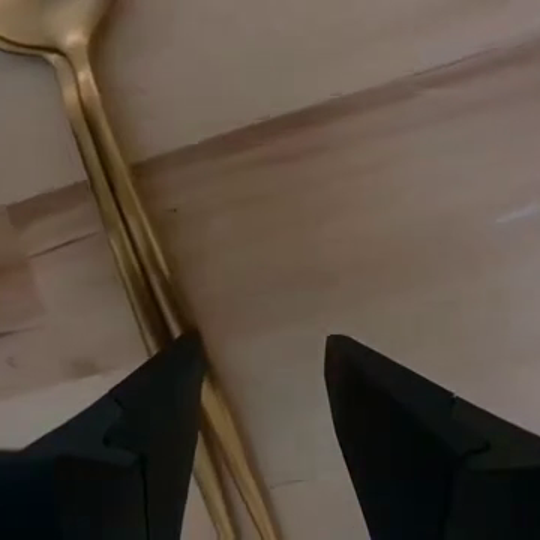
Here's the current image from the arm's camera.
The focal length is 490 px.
From the wrist cam's point of view, where is the gold spoon at pixel x=17, y=24 relative to the gripper's aim, horizontally and vertically? [mm] Reply in plain English. 53 millimetres to the left and 70 millimetres up to line up with the gold spoon at pixel x=17, y=24.
What is the depth value of the gold spoon at pixel x=17, y=24? [mm] Tell me briefly. The gold spoon at pixel x=17, y=24 sits about 100 millimetres away.
